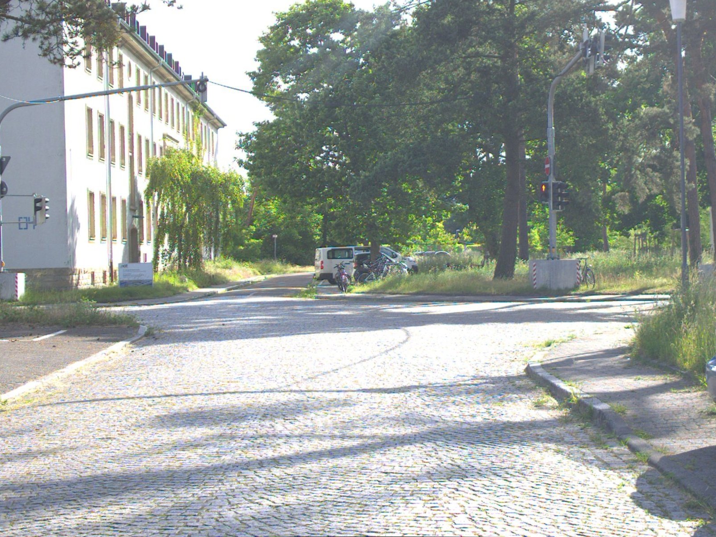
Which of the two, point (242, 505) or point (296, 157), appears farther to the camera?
point (296, 157)

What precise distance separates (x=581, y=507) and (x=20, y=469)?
4.36 metres

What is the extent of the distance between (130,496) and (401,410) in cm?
540

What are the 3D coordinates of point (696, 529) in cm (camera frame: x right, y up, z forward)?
(196, -150, 889)

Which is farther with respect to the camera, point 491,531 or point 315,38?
point 315,38

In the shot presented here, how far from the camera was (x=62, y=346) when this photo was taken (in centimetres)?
2575

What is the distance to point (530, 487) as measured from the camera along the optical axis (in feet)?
32.7

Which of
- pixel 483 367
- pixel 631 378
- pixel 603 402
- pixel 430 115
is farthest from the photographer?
pixel 430 115

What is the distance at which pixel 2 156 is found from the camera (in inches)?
2311

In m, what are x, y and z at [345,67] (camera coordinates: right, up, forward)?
(-0.56, 8.68, 66.59)

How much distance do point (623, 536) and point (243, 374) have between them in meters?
11.3

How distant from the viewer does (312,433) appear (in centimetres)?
1306

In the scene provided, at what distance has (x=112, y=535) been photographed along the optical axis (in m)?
8.36

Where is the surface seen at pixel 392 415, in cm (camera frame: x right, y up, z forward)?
(32, -137, 1435)

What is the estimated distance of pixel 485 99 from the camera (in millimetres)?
51644

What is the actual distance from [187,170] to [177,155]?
101cm

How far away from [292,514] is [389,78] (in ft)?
188

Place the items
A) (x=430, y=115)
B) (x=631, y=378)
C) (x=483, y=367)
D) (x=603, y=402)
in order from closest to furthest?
(x=603, y=402), (x=631, y=378), (x=483, y=367), (x=430, y=115)

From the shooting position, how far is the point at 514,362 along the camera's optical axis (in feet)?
71.2

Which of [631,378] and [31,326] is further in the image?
[31,326]

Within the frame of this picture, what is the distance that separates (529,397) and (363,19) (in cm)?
5263

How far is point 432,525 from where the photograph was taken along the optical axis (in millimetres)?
8613

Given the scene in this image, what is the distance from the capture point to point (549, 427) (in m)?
13.6
